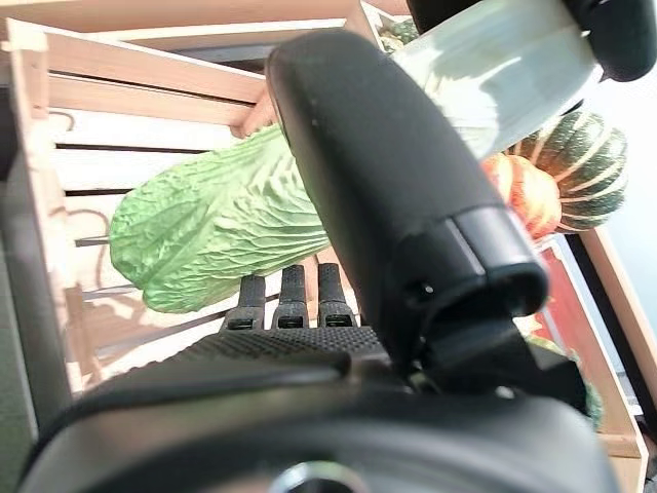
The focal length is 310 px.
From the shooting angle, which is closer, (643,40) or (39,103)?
(643,40)

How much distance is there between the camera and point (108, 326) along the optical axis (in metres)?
0.399

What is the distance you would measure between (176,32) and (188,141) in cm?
16.1

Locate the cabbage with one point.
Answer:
(216, 226)

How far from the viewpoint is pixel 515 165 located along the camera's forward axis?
16.43 inches

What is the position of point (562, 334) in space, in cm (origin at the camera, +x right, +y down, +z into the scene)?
(47.3, 18.5, 61.2)

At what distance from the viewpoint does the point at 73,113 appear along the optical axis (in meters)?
0.442

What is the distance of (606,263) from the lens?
23.91 inches

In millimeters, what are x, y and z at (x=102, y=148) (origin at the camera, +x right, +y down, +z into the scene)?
(-325, -136, 458)

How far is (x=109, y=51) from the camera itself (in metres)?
0.383

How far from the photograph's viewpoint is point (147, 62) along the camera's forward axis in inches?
16.31

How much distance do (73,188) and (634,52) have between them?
55.9 cm

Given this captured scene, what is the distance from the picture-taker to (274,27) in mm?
517

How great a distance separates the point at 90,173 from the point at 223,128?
0.240 metres

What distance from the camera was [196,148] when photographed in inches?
21.83

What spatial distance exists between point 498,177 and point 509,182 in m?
0.016
